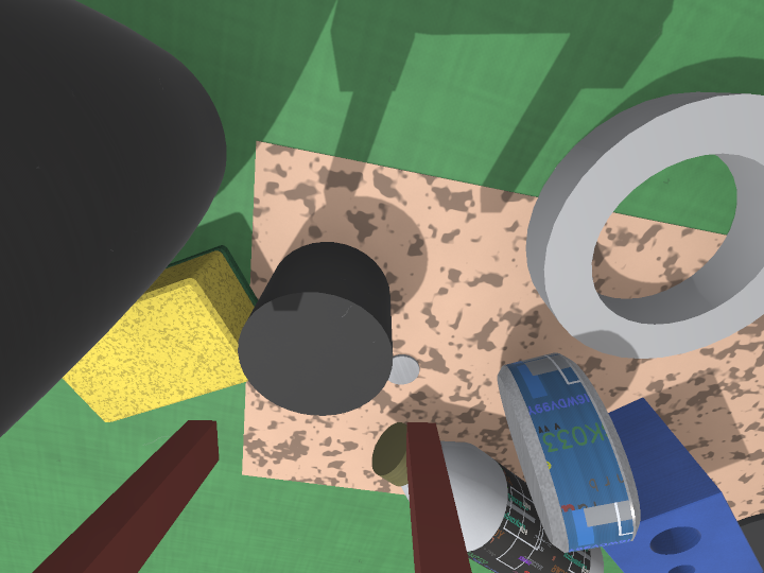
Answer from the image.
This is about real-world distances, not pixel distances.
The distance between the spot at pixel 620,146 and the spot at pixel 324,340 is 13.3 cm.
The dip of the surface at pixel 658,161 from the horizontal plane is 0°.
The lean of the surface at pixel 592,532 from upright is 88°.
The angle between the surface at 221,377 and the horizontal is 0°.
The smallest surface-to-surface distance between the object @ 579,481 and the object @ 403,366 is 4.2 cm.
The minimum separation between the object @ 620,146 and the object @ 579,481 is 1.0 cm.
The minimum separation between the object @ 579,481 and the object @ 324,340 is 5.7 cm.
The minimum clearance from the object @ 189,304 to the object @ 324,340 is 0.4 cm.
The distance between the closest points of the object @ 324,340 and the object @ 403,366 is 1.9 cm.
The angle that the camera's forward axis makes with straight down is 28°.
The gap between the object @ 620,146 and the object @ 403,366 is 7.5 cm.
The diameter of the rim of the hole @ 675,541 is 2.5 cm.
